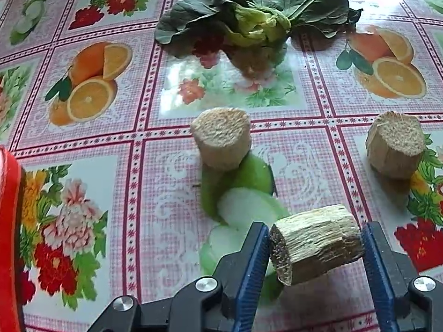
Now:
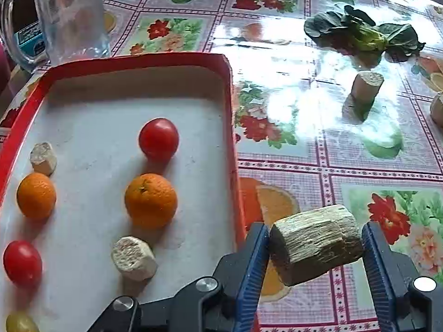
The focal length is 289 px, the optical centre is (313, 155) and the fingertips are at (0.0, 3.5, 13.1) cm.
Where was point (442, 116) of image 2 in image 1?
[389, 163]
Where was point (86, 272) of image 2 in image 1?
out of view
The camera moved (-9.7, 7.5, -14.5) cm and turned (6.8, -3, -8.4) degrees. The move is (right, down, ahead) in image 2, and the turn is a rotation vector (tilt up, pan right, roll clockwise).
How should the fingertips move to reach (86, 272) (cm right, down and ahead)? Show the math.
Match in image 1: out of view, so can't triangulate
Estimated depth ≈ 12.9 cm
Right of the camera ≈ -14.4 cm
Down from the camera ≈ 7.4 cm
Offset = (right, down, depth) - fingertips = (-14.4, 7.4, 12.9) - (0.0, 3.5, 13.1) = (-14.4, 3.9, -0.2) cm
Between the fingers? no
